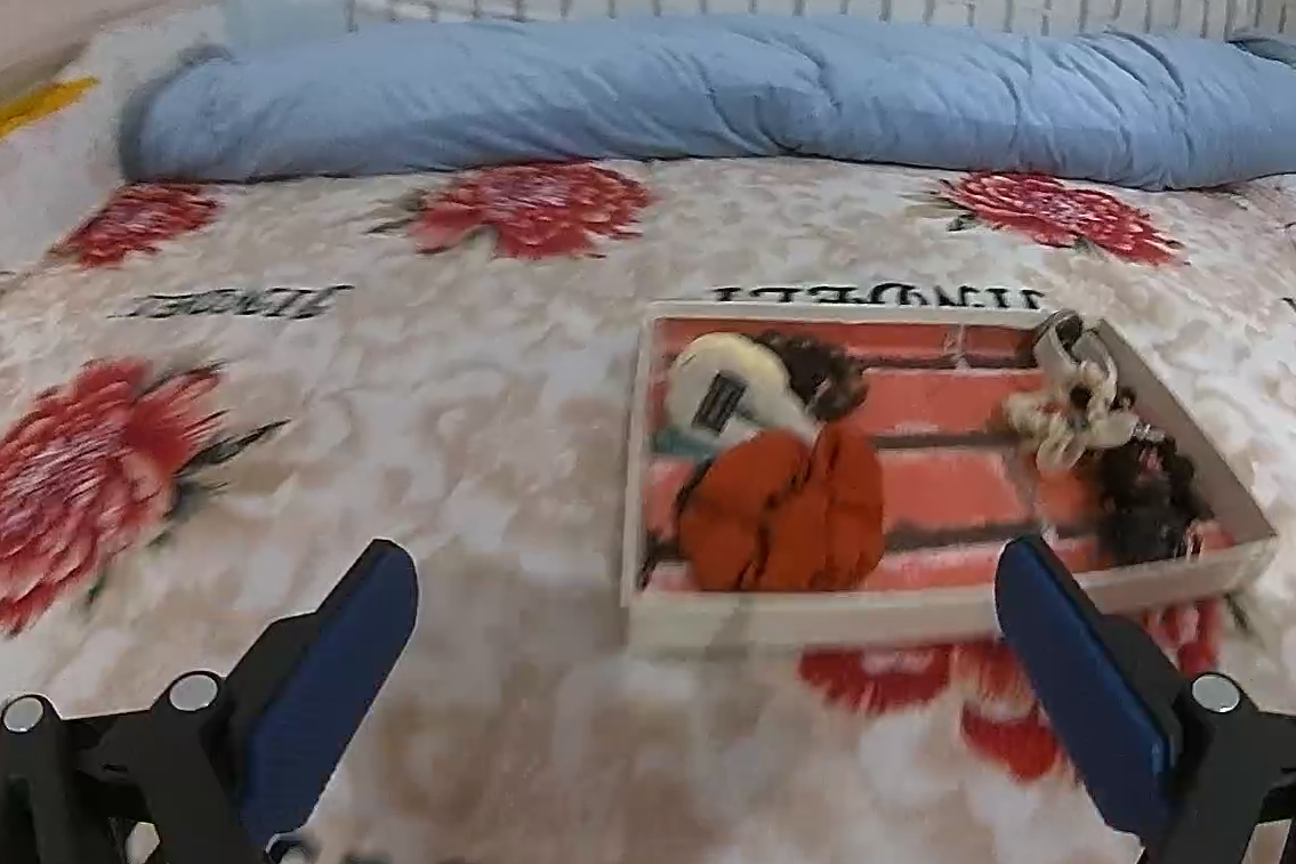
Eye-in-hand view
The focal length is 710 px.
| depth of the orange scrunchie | 27.7 cm |
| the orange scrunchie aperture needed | 9.2 cm |
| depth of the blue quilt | 78.2 cm |
